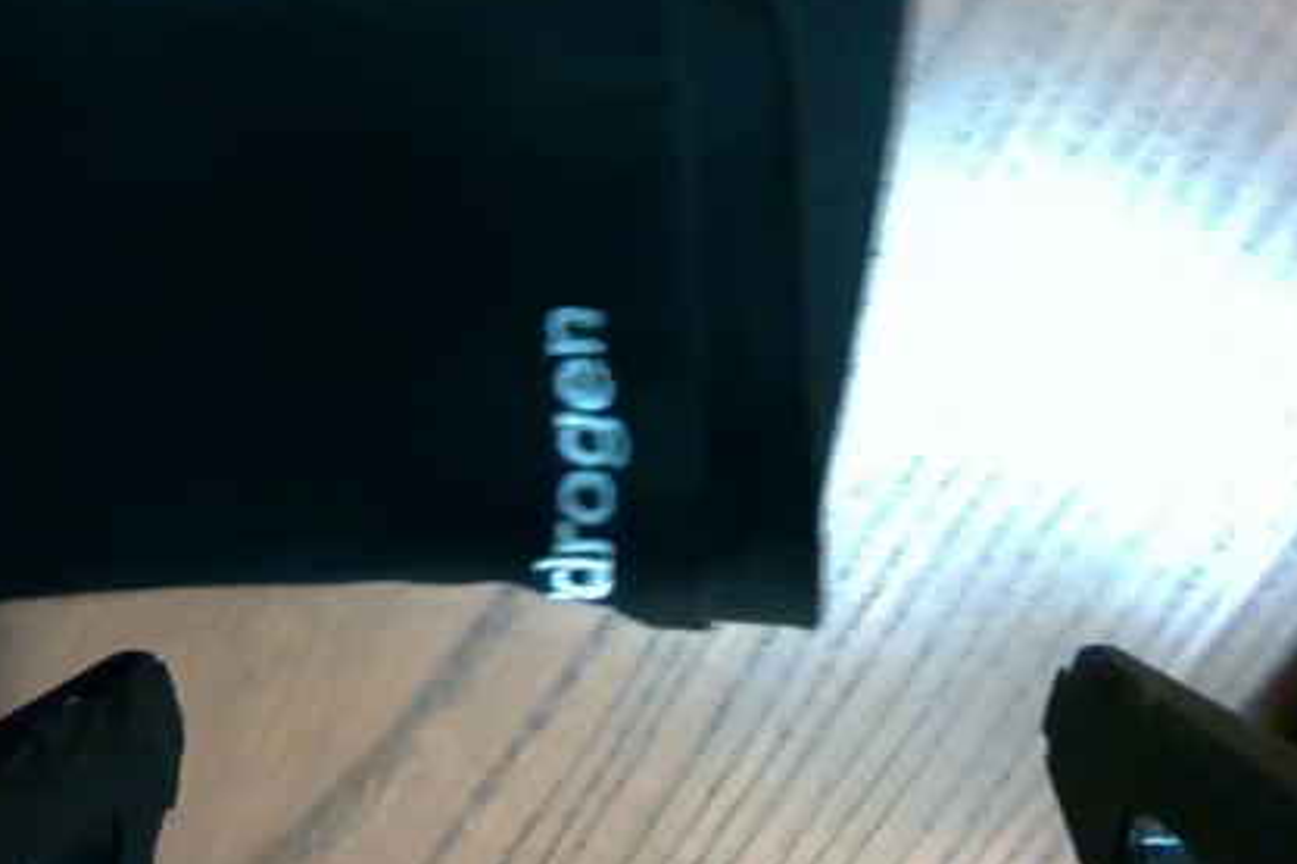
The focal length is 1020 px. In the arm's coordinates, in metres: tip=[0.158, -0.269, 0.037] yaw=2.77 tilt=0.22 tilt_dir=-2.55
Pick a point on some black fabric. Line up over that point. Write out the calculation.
Black fabric: pixel (254, 138)
Going straight down, the gripper lands at: (579, 550)
Offset right in the image ≈ -0.037 m
Offset up in the image ≈ 0.049 m
Image right, in the arm's axes = (cos(yaw), sin(yaw)) = (cos(2.77), sin(2.77)) = (-0.932, 0.363)
Image up, in the arm's axes = (-sin(yaw), cos(yaw)) = (-0.363, -0.932)
Move = offset right × image right + offset up × image up = -0.037 × (-0.932, 0.363) + 0.049 × (-0.363, -0.932) = (0.017, -0.059) m
Target = tip + move = (0.158, -0.269) + (0.017, -0.059) = (0.175, -0.328) m
Distance to move = √(0.017² + (-0.059)²) = 0.061 m
Lined up already (within 0.02 m)? 0.061 ≥ 0.02, so no
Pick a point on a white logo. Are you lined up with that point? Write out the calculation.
White logo: pixel (593, 441)
Going straight down, the gripper lands at: (579, 550)
Offset right in the image ≈ 0.002 m
Offset up in the image ≈ 0.014 m
Image right, in the arm's axes = (cos(yaw), sin(yaw)) = (cos(2.77), sin(2.77)) = (-0.932, 0.363)
Image up, in the arm's axes = (-sin(yaw), cos(yaw)) = (-0.363, -0.932)
Move = offset right × image right + offset up × image up = 0.002 × (-0.932, 0.363) + 0.014 × (-0.363, -0.932) = (-0.007, -0.012) m
Target = tip + move = (0.158, -0.269) + (-0.007, -0.012) = (0.151, -0.281) m
Distance to move = √((-0.007)² + (-0.012)²) = 0.014 m
Lined up (within 0.02 m)? 0.014 < 0.02, so yes
